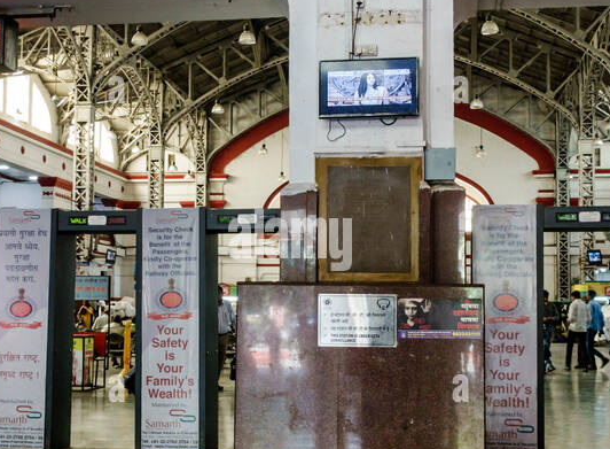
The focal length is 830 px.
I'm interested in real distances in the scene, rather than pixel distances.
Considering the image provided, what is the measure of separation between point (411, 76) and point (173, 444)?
12.8ft

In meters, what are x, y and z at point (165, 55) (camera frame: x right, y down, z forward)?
(-5.06, -6.04, 30.78)

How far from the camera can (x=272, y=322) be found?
5.42 m

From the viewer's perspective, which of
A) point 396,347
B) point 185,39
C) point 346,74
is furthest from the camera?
point 185,39

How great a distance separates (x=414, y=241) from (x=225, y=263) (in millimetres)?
29154

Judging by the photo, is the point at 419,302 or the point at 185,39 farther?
the point at 185,39

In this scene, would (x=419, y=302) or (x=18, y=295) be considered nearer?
(x=419, y=302)

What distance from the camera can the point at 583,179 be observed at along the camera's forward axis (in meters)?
28.4

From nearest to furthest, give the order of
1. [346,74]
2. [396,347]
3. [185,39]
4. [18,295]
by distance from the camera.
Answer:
[396,347]
[346,74]
[18,295]
[185,39]

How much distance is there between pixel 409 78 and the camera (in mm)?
6674

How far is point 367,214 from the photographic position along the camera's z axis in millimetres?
6437

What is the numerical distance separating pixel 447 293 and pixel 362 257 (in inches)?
45.6

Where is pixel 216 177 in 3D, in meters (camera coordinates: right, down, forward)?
(-3.79, -1.93, 35.73)

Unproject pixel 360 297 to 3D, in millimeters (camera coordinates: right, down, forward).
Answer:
(353, 475, 5310)

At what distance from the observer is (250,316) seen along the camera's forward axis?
5.44m

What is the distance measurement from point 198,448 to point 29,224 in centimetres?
270

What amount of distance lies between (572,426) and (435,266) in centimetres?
459

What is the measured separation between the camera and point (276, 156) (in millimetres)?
35218

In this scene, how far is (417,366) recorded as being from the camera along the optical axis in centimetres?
519

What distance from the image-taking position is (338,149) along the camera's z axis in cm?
674

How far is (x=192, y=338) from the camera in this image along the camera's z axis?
771 centimetres

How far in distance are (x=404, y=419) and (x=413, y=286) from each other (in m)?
0.84
